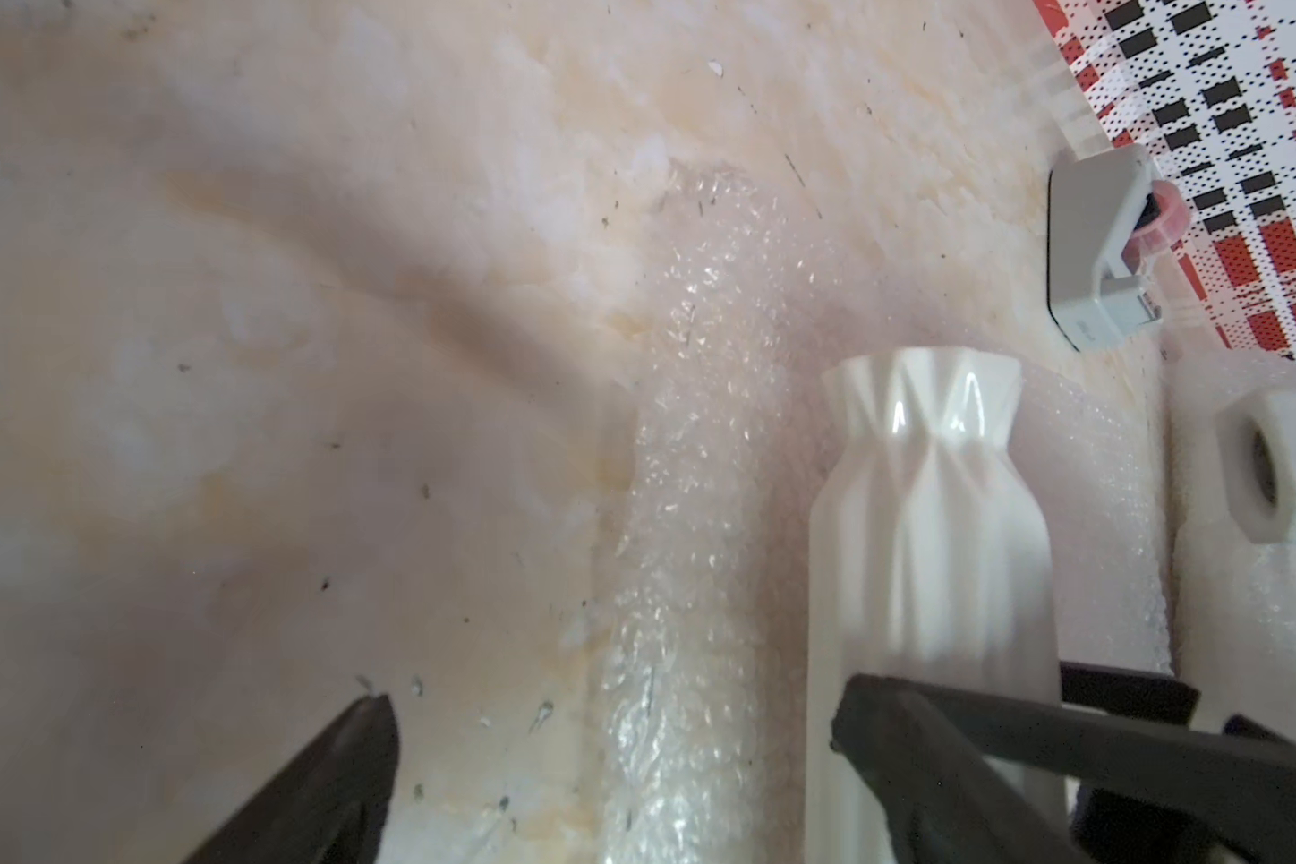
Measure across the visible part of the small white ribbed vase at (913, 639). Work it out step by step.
Actual size ≈ 5.6 cm
Edge pixels: (809, 638), (1056, 642)
Apparent size = sqrt((1056 - 809)^2 + (642 - 638)^2) = 247 px
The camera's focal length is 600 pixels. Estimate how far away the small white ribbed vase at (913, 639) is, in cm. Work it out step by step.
Depth = focal length * actual size / apparent size = 600 * 5.6 / 247 = 13.6 cm
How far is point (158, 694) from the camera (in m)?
0.103
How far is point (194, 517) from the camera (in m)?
0.110
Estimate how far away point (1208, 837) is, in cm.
9.8
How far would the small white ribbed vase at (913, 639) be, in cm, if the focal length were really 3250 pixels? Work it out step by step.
Depth = focal length * actual size / apparent size = 3250 * 5.6 / 247 = 73.7 cm
